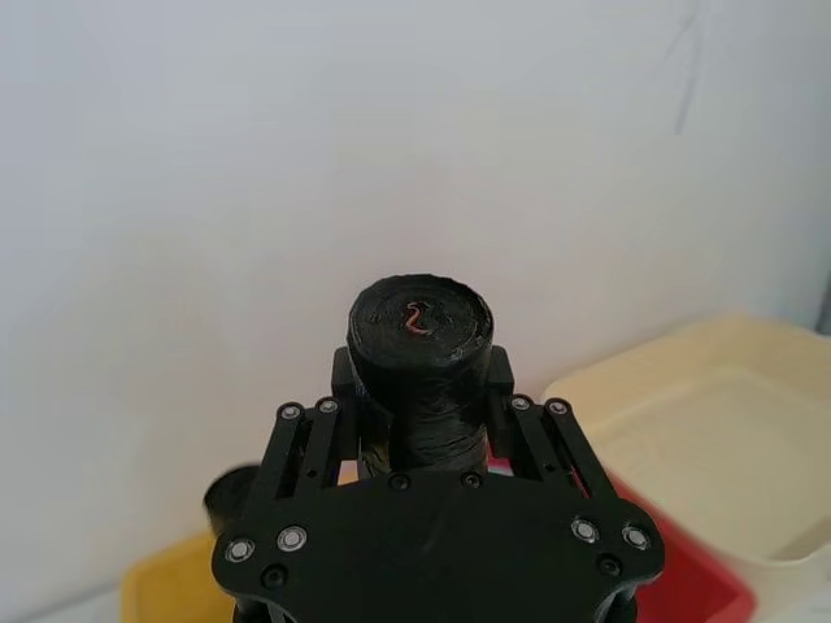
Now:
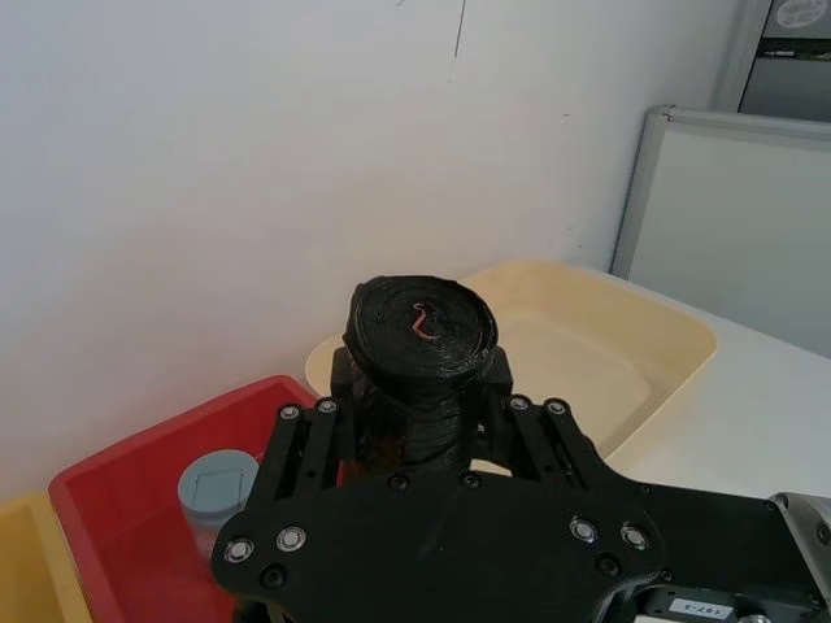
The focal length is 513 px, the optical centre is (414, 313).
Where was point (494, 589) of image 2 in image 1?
on the gripper
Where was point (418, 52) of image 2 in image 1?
[679, 88]
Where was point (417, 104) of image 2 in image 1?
[671, 136]
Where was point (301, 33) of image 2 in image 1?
[586, 78]
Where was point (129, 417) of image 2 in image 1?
hidden
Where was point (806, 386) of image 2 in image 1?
out of view
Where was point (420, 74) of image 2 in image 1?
[677, 108]
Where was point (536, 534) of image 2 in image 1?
on the gripper
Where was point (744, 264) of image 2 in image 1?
out of view
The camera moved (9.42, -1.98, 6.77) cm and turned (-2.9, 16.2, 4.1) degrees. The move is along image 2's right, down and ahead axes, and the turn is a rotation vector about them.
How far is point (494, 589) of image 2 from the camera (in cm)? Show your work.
Match in image 1: it moves with the camera, so can't triangulate
Depth ≈ 8.8 cm
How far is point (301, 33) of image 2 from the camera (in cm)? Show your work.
Match in image 1: (586, 78)
Lens distortion: small
Corrected for the turn = (586, 78) rotated by (2.9, -16.2, -4.1) degrees = (420, 51)
Parallax in x = 420 - 301 = 119 px
Pixels from centre = 420 - 414 = 6 px
Depth = (focal length × move right - pixels from centre × move ahead) / parallax = (513 × 9.42 - 6 × 6.77) / 119 = (4832.46 - 40.62) / 119 = 4791.84 / 119 = 40.3 cm
